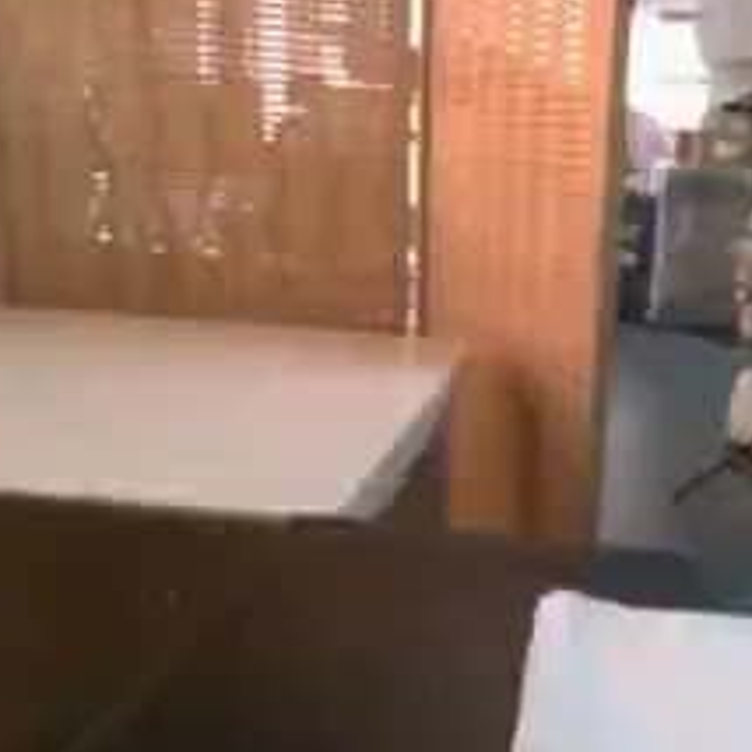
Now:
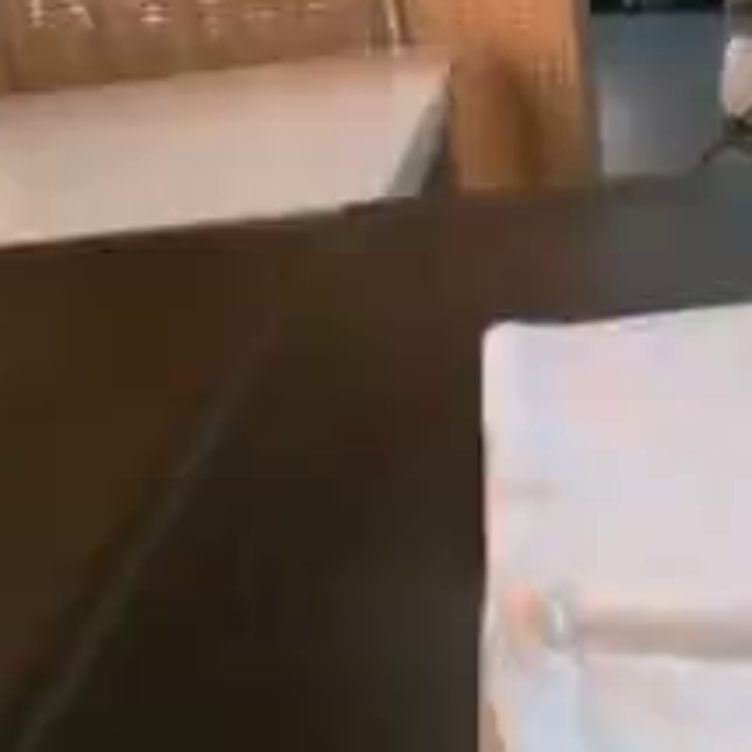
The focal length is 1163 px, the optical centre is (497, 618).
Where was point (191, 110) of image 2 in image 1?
[173, 361]
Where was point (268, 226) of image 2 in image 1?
[195, 524]
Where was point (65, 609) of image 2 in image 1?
out of view
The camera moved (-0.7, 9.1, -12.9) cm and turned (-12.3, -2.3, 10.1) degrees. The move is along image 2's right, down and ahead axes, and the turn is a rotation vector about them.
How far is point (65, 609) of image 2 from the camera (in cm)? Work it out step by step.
Match in image 1: out of view, so can't triangulate
Depth ≈ 37.0 cm
